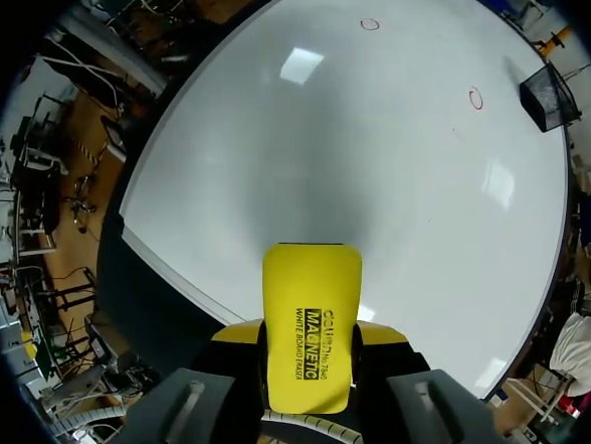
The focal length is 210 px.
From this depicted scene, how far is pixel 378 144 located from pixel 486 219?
0.139m

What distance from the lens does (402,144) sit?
16.5 cm

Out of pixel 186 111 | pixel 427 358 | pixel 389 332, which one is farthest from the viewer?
pixel 186 111

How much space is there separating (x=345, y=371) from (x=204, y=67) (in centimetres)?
31.9

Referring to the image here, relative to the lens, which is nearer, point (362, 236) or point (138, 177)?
point (362, 236)

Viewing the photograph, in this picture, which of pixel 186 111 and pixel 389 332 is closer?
pixel 389 332

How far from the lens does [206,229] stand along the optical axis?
0.608ft

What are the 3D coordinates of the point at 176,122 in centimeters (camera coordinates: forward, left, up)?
(19.5, 13.7, 11.4)

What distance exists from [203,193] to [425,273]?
0.217 meters

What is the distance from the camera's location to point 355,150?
170mm

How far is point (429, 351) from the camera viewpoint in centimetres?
15.4

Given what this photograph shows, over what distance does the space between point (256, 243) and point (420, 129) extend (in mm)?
186

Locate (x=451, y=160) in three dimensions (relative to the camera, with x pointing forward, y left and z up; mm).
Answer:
(158, -149, 62)

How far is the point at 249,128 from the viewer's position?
0.183 metres

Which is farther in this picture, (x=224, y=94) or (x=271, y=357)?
(x=224, y=94)

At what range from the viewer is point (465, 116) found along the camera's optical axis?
6.10 inches

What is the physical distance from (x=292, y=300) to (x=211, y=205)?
133 millimetres

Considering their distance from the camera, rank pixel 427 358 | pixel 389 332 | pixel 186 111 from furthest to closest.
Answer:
pixel 186 111 > pixel 427 358 > pixel 389 332

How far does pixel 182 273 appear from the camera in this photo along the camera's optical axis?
18.8cm

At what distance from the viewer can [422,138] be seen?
0.162 meters

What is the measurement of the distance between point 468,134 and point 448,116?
0.030 meters

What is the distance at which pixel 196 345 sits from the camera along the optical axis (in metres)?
0.185

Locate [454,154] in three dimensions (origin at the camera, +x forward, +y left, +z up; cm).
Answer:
(15.7, -15.4, 6.9)
